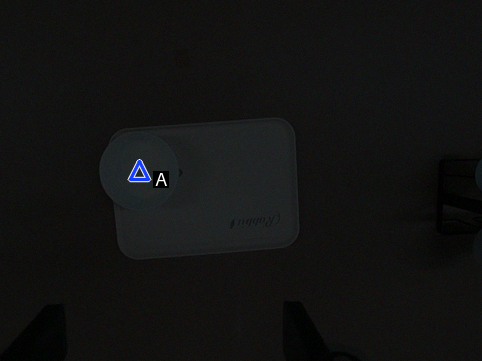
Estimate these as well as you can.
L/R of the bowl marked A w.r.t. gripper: Left
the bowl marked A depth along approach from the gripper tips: 16.9 inches
